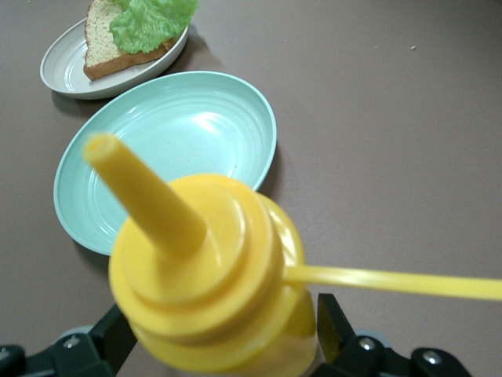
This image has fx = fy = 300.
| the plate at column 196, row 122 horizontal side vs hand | left |
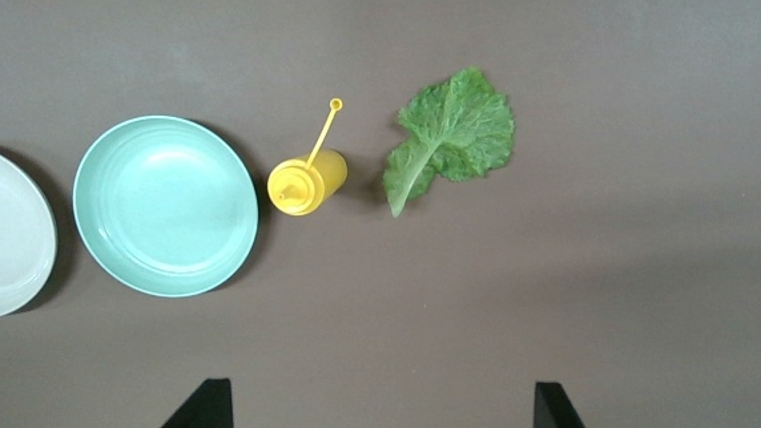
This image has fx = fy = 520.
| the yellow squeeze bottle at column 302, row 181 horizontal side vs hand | left |
